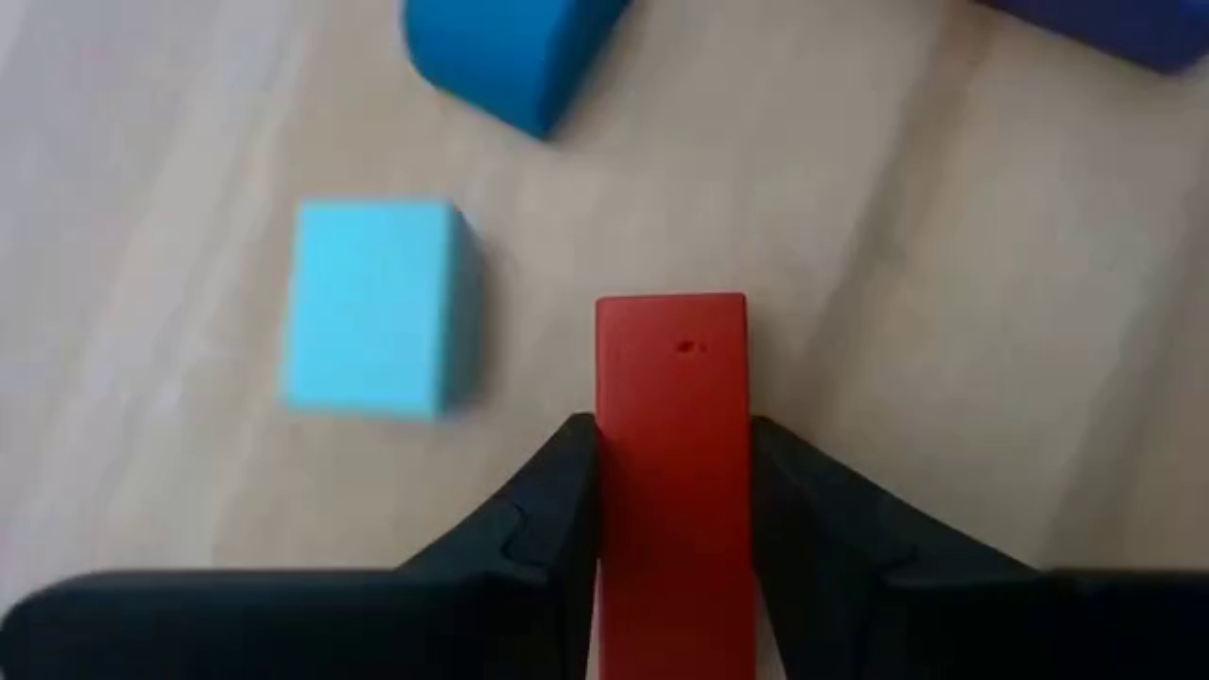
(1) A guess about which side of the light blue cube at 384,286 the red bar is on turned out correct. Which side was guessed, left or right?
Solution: Right.
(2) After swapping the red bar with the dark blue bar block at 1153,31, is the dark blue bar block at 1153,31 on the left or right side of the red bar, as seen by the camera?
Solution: Left.
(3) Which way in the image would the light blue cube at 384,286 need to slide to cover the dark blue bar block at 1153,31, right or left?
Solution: Right.
